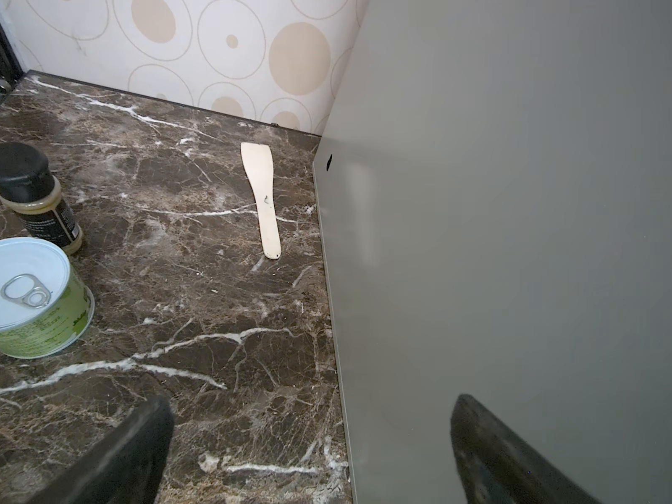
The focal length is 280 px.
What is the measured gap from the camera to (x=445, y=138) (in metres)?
0.193

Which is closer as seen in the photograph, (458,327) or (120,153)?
(458,327)

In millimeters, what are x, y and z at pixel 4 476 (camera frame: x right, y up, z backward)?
(-238, -151, -180)

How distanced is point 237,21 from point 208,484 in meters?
0.545

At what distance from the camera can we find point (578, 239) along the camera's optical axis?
120 mm

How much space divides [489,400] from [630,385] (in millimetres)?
58

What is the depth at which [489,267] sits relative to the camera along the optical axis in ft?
0.512

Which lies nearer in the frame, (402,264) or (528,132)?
(528,132)

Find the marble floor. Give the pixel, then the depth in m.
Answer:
[194, 305], 0.291 m

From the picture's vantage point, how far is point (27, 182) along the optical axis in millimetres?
195

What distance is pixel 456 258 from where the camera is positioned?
0.583 ft

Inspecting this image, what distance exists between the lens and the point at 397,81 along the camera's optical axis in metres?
0.253

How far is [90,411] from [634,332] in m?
0.338

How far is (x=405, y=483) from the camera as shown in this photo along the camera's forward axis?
0.201 m

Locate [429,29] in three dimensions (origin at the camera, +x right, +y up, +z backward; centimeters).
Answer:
(6.9, 15.5, -21.8)

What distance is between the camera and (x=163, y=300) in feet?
0.925

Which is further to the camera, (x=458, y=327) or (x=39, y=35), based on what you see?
(x=39, y=35)
